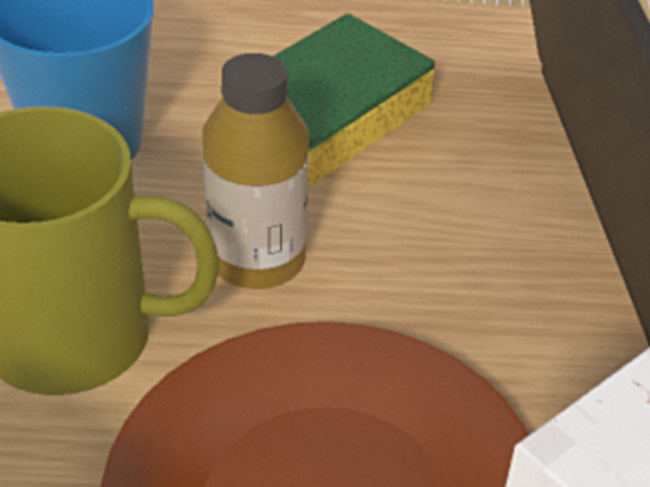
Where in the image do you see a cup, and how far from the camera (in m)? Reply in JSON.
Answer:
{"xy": [72, 22], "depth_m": 0.703}

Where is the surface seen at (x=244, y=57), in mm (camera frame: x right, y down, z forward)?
(-37, -86, 579)

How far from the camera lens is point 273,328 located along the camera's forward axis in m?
0.589

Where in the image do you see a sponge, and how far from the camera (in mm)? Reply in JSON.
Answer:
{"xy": [352, 88], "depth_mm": 706}

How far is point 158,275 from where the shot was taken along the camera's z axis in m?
0.640

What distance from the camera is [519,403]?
58.3 centimetres

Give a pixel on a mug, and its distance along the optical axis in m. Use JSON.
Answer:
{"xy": [68, 270], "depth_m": 0.528}

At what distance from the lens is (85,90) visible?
0.643 metres

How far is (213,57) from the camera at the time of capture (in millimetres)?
779

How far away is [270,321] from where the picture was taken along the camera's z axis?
0.618 metres

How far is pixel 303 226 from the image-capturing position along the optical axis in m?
0.625

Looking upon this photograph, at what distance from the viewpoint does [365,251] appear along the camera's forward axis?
65.7cm

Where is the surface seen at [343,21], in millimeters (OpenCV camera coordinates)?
(12, -136, 755)
